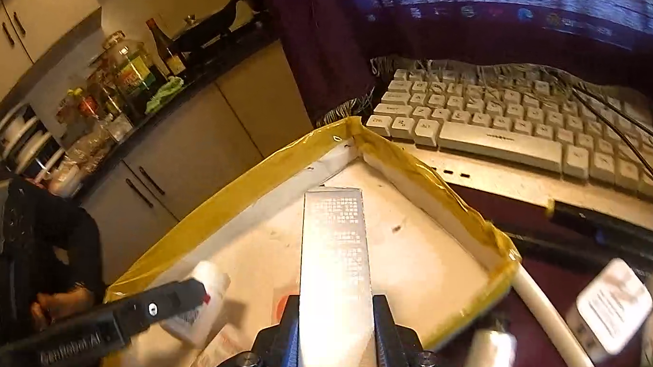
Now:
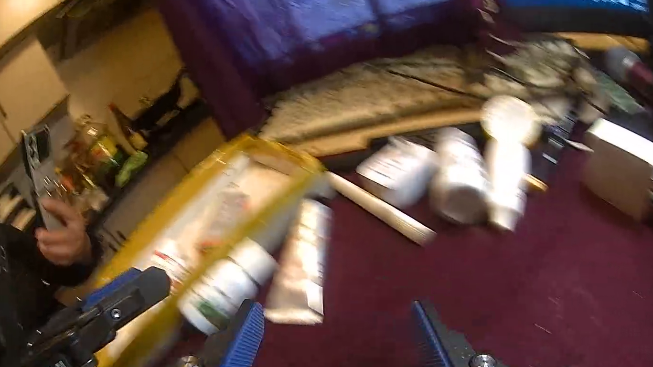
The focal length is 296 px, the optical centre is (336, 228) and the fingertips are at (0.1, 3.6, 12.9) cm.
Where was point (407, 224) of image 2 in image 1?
out of view
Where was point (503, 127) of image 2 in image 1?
out of view
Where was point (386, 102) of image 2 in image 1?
[574, 149]
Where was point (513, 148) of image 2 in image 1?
out of view
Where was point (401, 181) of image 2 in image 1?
[618, 341]
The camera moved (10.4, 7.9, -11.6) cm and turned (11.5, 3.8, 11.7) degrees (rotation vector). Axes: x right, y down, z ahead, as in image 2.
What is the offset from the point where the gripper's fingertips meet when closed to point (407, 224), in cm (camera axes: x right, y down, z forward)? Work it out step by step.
Match in image 1: out of view, so can't triangulate
Depth by eye ≈ 18.7 cm
Right of the camera = (x − centre x) × depth ÷ focal length = (407 − 336) × 18.7 ÷ 296 = 4.5 cm
Down from the camera = (y − centre y) × depth ÷ focal length = (224 − 228) × 18.7 ÷ 296 = -0.3 cm
Offset = (right, down, depth) − fingertips = (4.5, -0.3, 18.7) − (0.1, 3.6, 12.9) = (4.4, -3.9, 5.8) cm
If I closed now, would that point be between the fingertips? no
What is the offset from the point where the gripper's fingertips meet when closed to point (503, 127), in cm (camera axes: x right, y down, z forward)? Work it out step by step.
Match in image 1: out of view, so can't triangulate
Depth by eye ≈ 17.6 cm
Right of the camera ≈ 11.9 cm
Down from the camera ≈ -7.1 cm
Offset = (right, down, depth) − fingertips = (11.9, -7.1, 17.6) − (0.1, 3.6, 12.9) = (11.8, -10.7, 4.7) cm
If I closed now, would that point be between the fingertips? no
